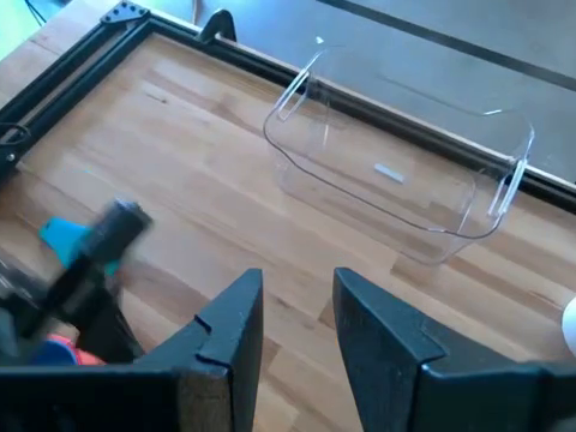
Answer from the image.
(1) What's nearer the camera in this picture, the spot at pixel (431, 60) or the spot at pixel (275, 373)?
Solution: The spot at pixel (275, 373), by the look of it.
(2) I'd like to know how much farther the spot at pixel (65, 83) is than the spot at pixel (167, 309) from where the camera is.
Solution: 14.3cm behind.
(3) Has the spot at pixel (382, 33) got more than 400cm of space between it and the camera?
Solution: No.
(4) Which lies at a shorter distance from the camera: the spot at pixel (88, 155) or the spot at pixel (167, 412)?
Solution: That's the spot at pixel (167, 412).
